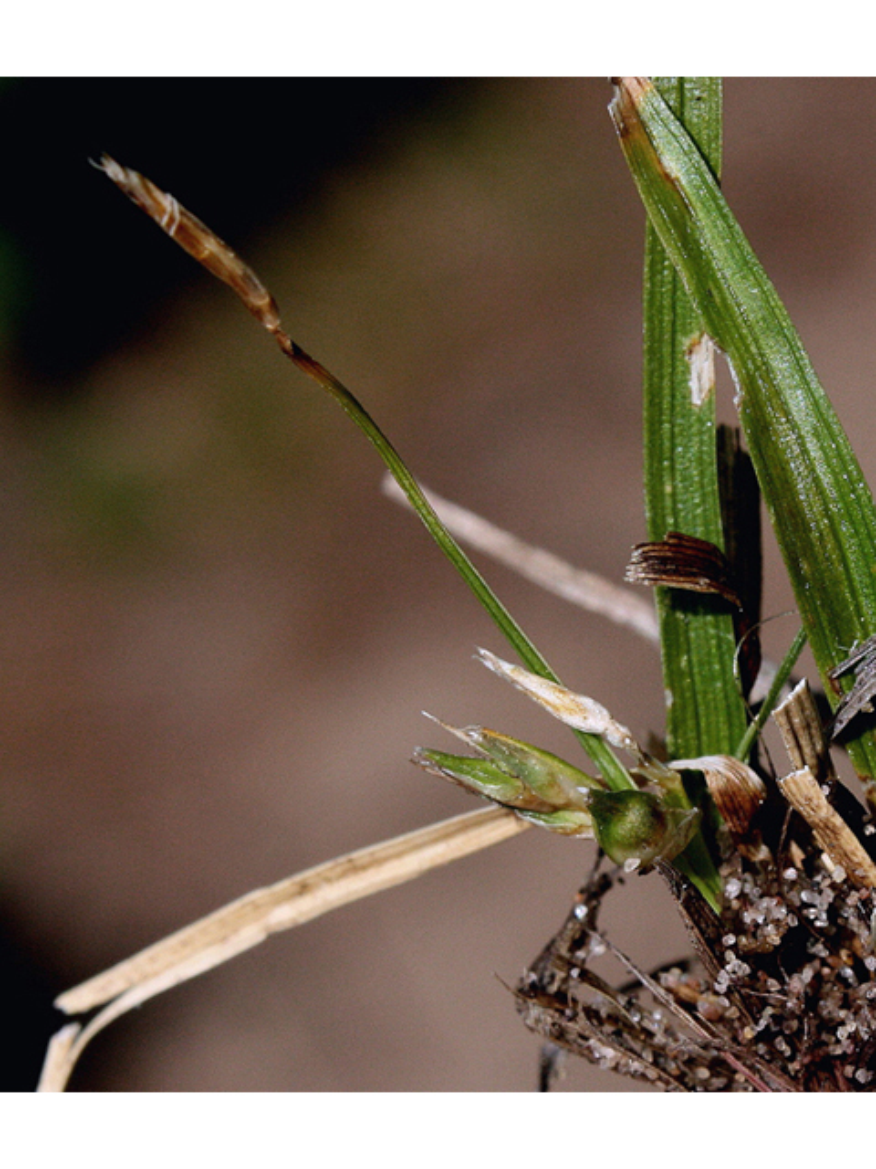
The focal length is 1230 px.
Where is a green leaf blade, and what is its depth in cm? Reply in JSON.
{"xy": [688, 472], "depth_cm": 4.8}
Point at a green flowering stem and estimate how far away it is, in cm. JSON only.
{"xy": [362, 419], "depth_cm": 4.5}
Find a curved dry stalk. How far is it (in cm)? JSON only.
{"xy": [265, 921], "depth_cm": 5.4}
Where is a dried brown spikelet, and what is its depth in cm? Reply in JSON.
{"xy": [196, 240], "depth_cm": 4.3}
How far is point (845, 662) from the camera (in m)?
0.043
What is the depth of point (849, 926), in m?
0.045
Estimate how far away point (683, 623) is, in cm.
4.8
